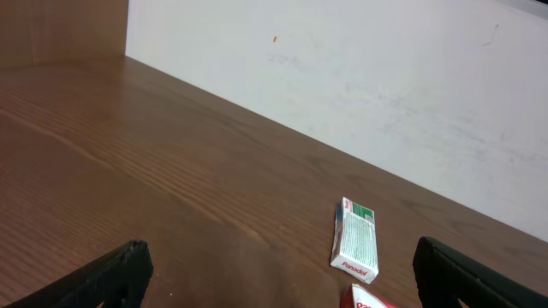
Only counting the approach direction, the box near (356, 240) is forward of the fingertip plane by 18.6 cm.
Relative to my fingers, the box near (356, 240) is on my right.
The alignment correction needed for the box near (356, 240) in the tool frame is 9.8 cm to the right and 17.0 cm down.
